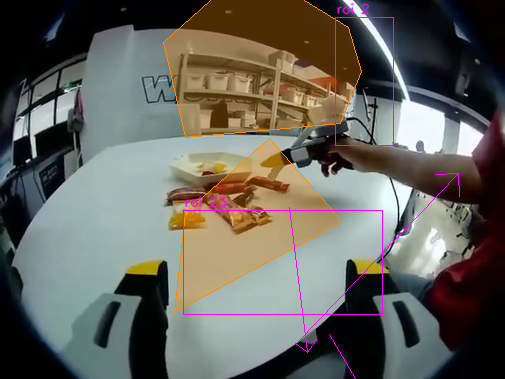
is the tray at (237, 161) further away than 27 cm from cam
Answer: Yes
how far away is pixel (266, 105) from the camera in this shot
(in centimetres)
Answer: Looking through the camera, pixel (266, 105) is about 291.1 cm away.
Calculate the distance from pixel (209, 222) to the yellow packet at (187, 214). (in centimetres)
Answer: The Euclidean distance from pixel (209, 222) to the yellow packet at (187, 214) measures 3.5 cm.
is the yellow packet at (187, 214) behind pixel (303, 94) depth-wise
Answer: No
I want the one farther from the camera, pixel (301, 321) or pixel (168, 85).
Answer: As for pixel (301, 321) and pixel (168, 85), the farther away is pixel (168, 85).
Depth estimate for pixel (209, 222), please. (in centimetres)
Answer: From where the picture was taken, pixel (209, 222) is about 23.7 cm away.
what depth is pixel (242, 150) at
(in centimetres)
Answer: In camera coordinates, pixel (242, 150) has a depth of 70.7 cm.
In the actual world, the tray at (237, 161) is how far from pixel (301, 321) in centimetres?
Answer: The Euclidean distance from the tray at (237, 161) to pixel (301, 321) measures 42.9 cm.
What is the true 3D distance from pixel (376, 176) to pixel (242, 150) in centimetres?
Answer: Pixel (376, 176) and pixel (242, 150) are 61.6 cm apart.
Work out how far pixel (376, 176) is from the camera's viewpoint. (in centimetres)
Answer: From the lens, pixel (376, 176) is about 60.2 cm away.
